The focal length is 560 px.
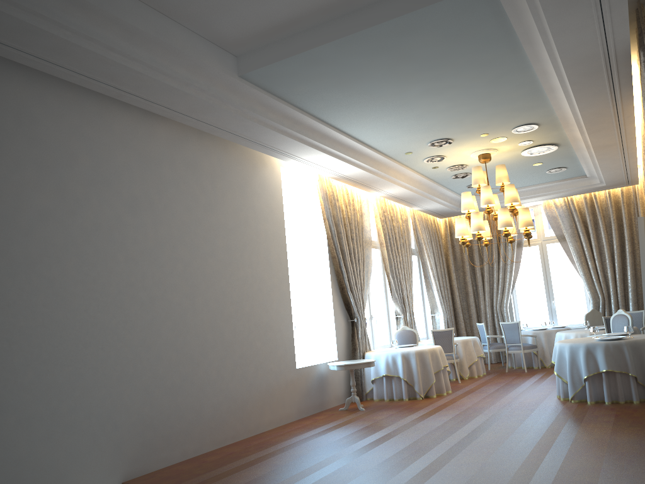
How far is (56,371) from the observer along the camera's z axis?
528 centimetres

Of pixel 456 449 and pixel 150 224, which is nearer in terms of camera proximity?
pixel 456 449

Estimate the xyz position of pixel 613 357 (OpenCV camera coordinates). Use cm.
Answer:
(400, 159, 768)

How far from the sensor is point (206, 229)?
7.43 meters

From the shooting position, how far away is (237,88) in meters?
6.62

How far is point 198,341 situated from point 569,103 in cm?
590

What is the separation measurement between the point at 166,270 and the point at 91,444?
2.09m

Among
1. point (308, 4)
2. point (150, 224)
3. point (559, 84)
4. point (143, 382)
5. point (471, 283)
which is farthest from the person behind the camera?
point (471, 283)

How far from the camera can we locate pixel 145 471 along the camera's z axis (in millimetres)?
5996

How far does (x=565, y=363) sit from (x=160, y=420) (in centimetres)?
578

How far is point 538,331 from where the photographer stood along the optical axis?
12.8 meters

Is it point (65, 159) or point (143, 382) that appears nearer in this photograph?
point (65, 159)

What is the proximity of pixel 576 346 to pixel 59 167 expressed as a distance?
711 cm

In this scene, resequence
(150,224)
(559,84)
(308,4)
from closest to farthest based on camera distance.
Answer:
(308,4)
(150,224)
(559,84)

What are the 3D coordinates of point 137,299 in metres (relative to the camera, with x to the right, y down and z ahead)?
(-2.07, 0.64, 6.25)

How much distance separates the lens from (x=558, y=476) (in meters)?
4.64

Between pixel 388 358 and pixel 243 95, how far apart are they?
17.4 feet

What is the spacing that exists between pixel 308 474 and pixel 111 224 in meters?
3.34

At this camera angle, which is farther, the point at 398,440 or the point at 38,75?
the point at 398,440

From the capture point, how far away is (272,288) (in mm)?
8546

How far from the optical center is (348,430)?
7441 millimetres

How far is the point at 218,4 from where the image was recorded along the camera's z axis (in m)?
5.40

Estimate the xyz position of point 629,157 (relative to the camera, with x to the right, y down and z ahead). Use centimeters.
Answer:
(593, -162, 1078)
